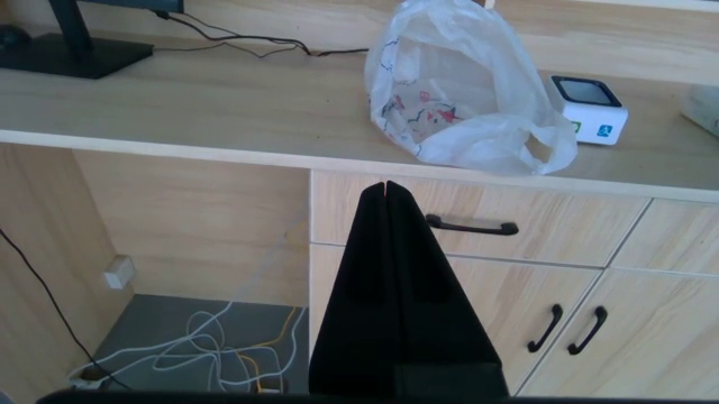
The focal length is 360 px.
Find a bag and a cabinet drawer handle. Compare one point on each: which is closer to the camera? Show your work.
Bag: at (461, 106), depth ≈ 61.0 cm
Cabinet drawer handle: at (535, 346), depth ≈ 67.1 cm
Comparison: 61.0 < 67.1
Closer: bag
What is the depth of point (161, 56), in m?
0.704
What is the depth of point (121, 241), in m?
1.260
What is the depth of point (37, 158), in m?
0.926
